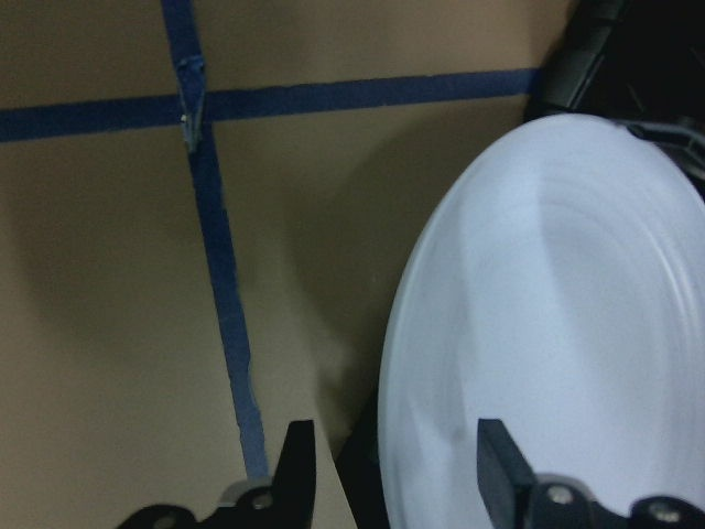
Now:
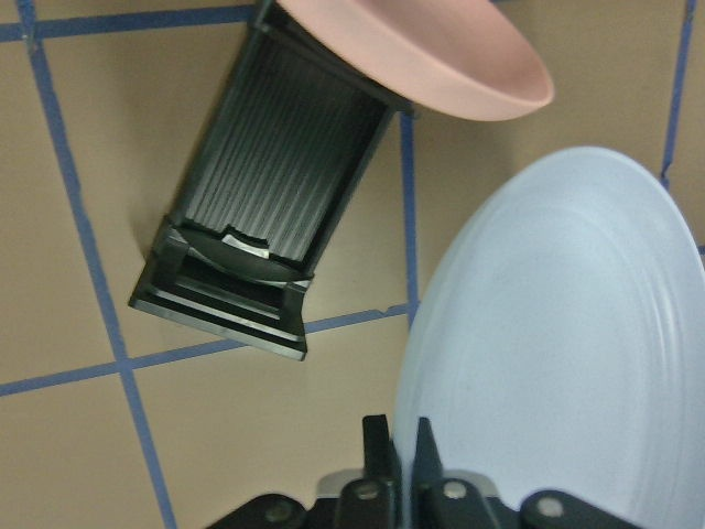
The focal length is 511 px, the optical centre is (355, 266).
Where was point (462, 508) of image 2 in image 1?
on the gripper
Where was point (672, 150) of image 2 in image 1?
out of view
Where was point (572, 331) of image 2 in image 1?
out of view
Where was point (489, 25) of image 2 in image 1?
out of view
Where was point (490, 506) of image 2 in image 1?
on the gripper
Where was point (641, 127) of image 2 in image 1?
out of view
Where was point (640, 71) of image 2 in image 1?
out of view
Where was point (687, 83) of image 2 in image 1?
out of view
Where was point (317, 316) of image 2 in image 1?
hidden
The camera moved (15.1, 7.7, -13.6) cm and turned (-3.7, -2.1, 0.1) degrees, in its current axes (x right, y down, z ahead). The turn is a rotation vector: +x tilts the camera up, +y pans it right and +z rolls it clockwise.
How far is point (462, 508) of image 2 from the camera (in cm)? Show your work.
Match in image 1: it moves with the camera, so can't triangulate
Estimated depth: about 10.7 cm
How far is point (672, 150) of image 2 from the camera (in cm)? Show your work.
Match in image 1: out of view, so can't triangulate
Estimated depth: about 45.3 cm
